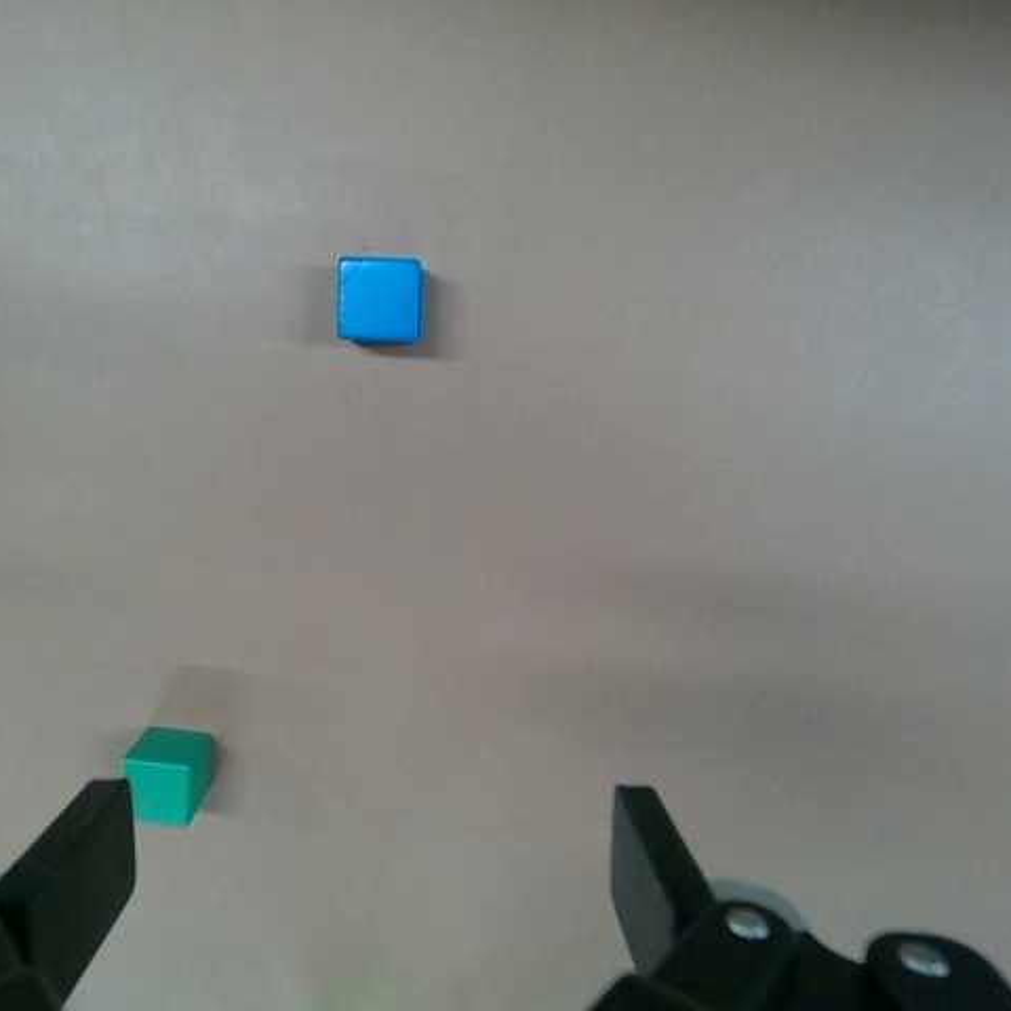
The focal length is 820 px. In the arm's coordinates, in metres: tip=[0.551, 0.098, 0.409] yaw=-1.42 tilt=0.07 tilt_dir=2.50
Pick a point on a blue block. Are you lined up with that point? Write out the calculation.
Blue block: at (380, 289)
Where the gripper would land: (441, 498)
Offset right in the picture ≈ -0.034 m
Offset up in the picture ≈ 0.138 m
Picture right, in the arm's axes = (cos(yaw), sin(yaw)) = (cos(-1.42), sin(-1.42)) = (0.150, -0.989)
Picture up, in the arm's axes = (-sin(yaw), cos(yaw)) = (0.989, 0.150)
Move = offset right × picture right + offset up × picture up = -0.034 × (0.150, -0.989) + 0.138 × (0.989, 0.150) = (0.131, 0.054) m
New position = tip + move = (0.551, 0.098) + (0.131, 0.054) = (0.682, 0.152) m
Distance to move = √(0.131² + 0.054²) = 0.142 m
Lined up (within 0.02 m)? 0.142 ≥ 0.02, so no
